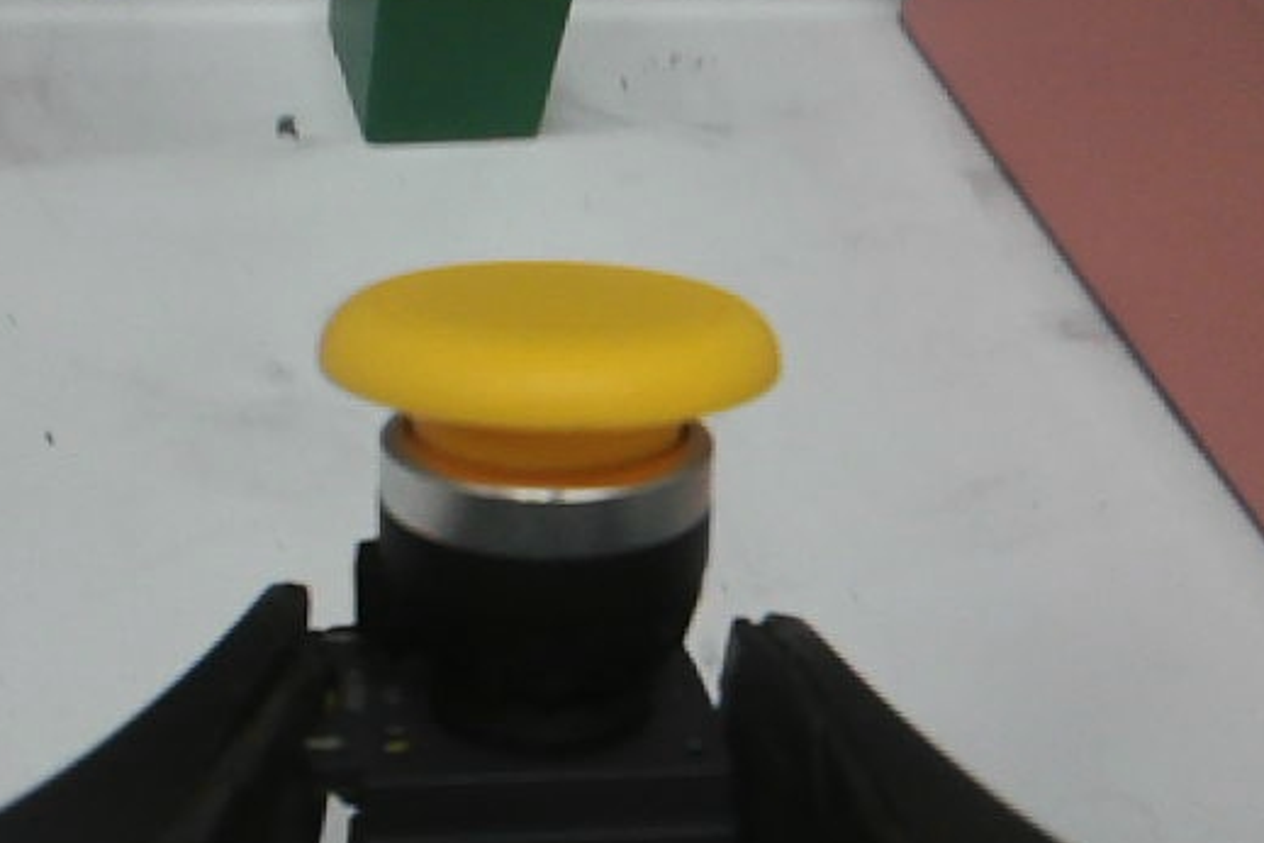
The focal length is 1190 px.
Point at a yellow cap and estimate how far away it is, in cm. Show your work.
Position in the image: (527, 366)
Endpoints: (325, 367), (778, 367)
Span in pixels = 778 - 325 = 453 px
Physical span ≈ 4.1 cm
Distance from the camera = focal length * physical span / span in pixels = 1190 * 4.1 / 453 = 10.8 cm
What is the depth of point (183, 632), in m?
0.223
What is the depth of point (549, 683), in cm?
10.5
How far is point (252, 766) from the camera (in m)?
0.090
